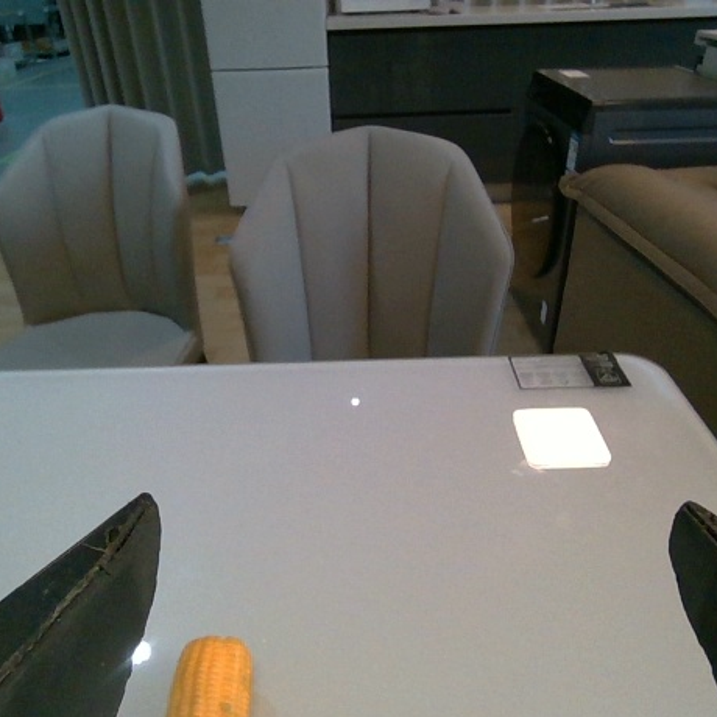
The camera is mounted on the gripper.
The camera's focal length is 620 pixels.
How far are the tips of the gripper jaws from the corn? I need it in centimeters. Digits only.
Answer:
34
